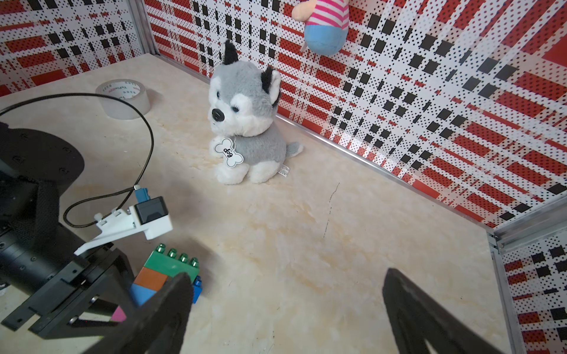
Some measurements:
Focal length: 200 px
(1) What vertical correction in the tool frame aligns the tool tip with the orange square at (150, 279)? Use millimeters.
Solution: down: 134
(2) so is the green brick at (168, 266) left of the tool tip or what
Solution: yes
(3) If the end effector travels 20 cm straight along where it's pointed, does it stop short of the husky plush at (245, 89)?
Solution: yes
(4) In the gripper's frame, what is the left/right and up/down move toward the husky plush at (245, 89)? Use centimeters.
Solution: left: 6.0, then up: 6.2
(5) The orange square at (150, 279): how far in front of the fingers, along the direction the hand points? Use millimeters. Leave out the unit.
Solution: 104
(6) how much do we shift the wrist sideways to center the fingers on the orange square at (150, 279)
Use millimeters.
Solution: left: 170
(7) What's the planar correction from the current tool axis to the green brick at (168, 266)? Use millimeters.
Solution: left: 156, then down: 132
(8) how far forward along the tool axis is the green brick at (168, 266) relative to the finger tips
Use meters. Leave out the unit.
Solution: 0.121
